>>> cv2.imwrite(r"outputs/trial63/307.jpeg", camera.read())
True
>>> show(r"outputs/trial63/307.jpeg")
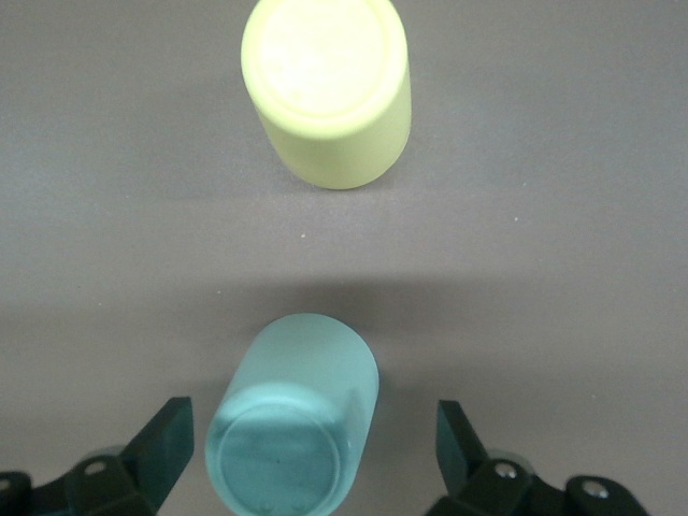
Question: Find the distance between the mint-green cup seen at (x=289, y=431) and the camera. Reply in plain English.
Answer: Depth: 14.0 cm.

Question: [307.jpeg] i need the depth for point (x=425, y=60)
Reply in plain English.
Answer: Approximately 21.6 cm.

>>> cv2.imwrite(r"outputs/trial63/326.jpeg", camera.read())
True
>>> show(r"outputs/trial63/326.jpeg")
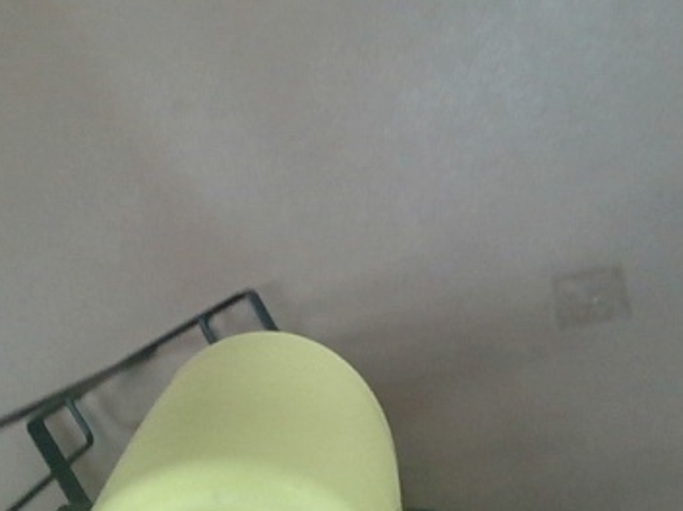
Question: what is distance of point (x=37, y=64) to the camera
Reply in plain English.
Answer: It's roughly 35.2 cm from the lens.

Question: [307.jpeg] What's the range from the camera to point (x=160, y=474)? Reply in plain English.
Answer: The depth is 12.4 cm.

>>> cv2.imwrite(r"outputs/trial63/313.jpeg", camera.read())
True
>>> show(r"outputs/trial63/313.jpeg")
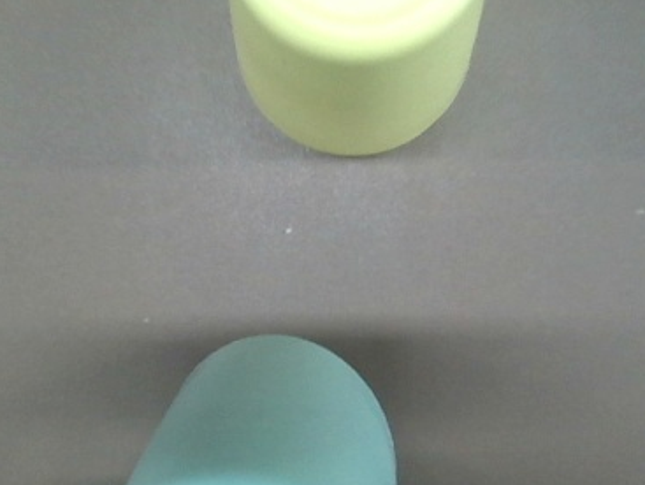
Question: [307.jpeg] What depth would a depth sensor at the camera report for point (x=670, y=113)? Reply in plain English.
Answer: Close to 21.2 cm.

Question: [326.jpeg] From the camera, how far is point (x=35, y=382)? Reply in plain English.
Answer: It's 36.1 cm away.

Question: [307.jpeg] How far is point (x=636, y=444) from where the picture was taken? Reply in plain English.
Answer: 22.3 cm, roughly.

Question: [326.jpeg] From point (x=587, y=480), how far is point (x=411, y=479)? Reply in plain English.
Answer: Somewhere around 7.6 cm.

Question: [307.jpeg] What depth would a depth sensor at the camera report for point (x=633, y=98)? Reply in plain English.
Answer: 21.2 cm from the camera.

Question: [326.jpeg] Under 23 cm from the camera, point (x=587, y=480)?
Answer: No

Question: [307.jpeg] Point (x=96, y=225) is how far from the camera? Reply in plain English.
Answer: Looks like 22.9 cm.

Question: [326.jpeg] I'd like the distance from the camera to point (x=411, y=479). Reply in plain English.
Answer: About 34.0 cm from the camera.

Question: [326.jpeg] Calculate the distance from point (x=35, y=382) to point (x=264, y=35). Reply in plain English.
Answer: It's about 20.0 cm.

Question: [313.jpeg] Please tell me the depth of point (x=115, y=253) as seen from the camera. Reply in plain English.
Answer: Approximately 22.4 cm.

